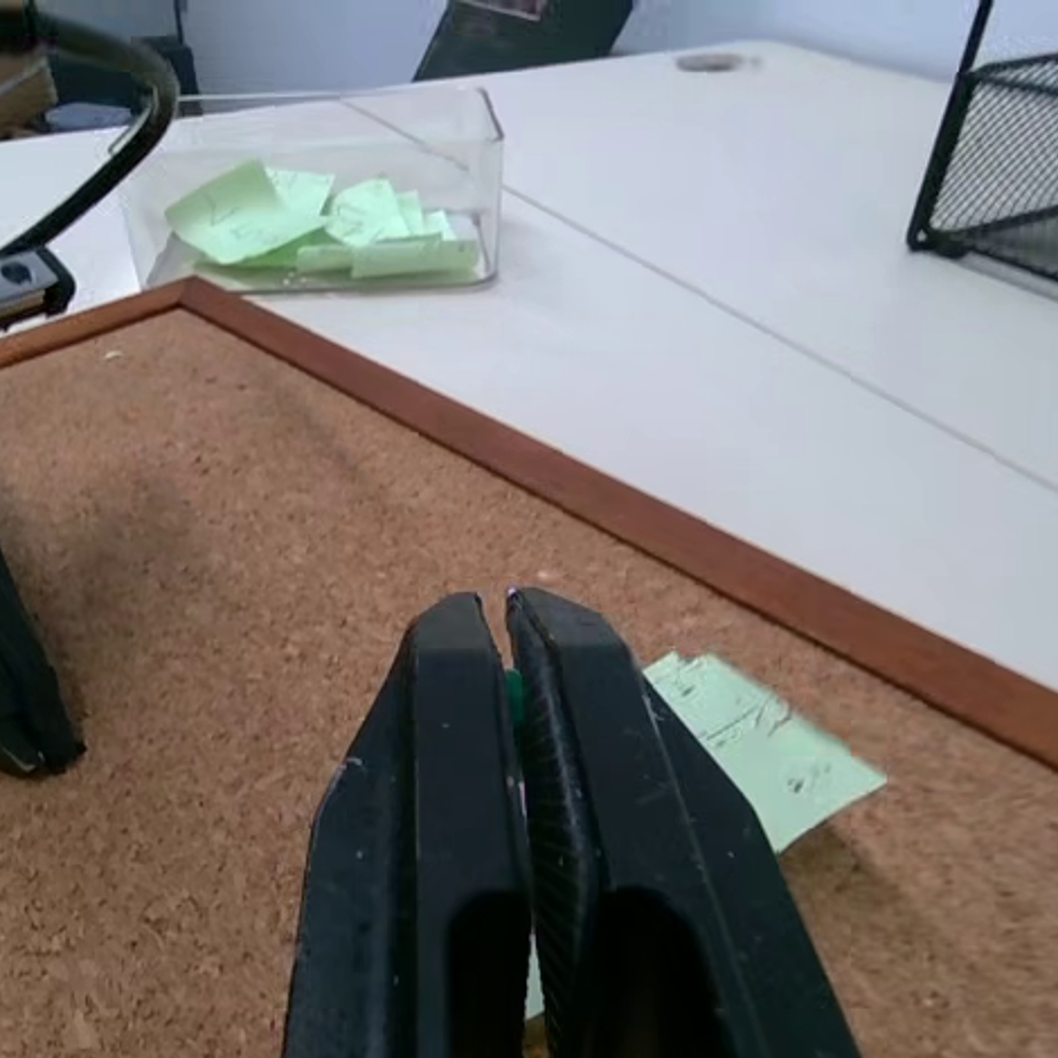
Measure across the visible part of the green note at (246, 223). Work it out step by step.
Actual size ≈ 3.5 cm
Edges: (223, 177), (262, 255)
Size in pixels = √((262 - 223)² + (255 - 177)²) = 87 px
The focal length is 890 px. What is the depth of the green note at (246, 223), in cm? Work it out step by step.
Depth = focal length · actual size / size in pixels = 890 · 3.5 / 87 = 35.8 cm
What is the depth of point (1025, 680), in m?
0.163
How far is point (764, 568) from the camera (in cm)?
19.1
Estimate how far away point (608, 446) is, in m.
0.249
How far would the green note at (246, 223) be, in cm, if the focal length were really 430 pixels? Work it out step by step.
Depth = focal length · actual size / size in pixels = 430 · 3.5 / 87 = 17.3 cm
